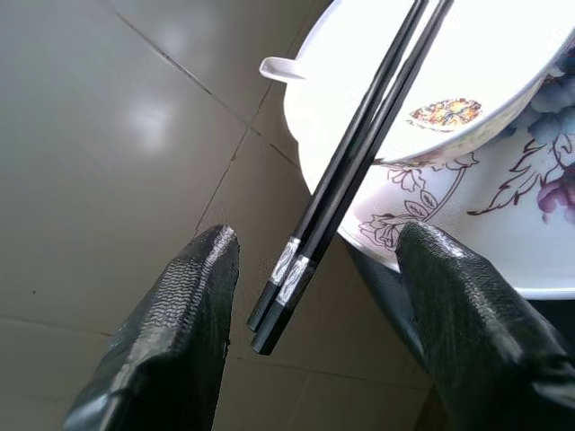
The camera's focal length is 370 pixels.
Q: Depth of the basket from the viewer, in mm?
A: No basket in view, so I can't say.
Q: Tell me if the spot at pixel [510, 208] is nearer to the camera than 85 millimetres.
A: No.
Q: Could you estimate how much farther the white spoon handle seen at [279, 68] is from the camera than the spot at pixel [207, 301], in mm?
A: ~143 millimetres.
